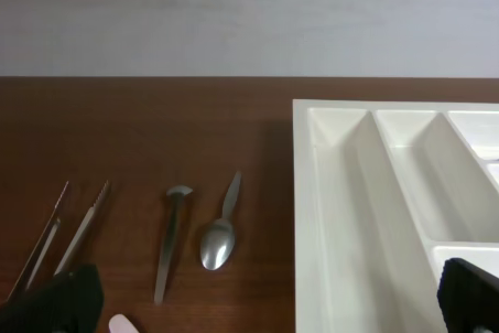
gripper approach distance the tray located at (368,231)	197mm
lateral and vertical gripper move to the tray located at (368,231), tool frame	right by 89mm; down by 140mm
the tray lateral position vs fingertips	right by 89mm
